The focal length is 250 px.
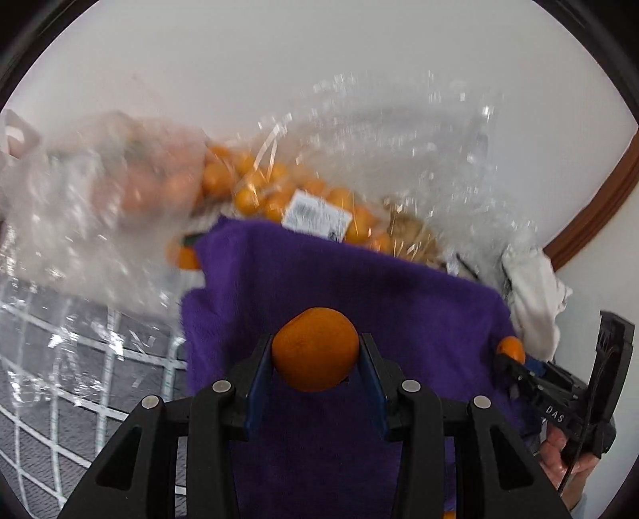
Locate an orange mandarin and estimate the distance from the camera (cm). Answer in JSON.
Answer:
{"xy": [316, 348], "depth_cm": 10.1}

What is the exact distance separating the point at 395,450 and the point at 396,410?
0.369 ft

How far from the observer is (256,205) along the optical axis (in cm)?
21.4

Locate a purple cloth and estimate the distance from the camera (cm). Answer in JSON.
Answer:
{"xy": [340, 288], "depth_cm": 19.7}

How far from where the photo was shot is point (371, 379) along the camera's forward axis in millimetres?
84

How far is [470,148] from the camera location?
0.247 m

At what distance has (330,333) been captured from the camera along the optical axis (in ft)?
0.344

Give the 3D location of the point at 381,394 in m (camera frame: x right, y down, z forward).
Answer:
(0.022, 0.039, 0.074)

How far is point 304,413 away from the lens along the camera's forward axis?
136 millimetres

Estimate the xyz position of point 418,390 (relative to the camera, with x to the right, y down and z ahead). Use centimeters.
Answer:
(3.5, 3.8, 7.2)

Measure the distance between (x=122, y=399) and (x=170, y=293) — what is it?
0.247ft

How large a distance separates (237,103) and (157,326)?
0.732ft

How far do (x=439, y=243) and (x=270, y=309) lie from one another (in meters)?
0.211

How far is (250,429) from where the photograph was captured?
0.064 m

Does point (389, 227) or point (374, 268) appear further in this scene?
point (389, 227)

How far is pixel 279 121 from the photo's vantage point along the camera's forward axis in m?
0.202

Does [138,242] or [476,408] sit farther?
[138,242]

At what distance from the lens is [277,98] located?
7.78 inches
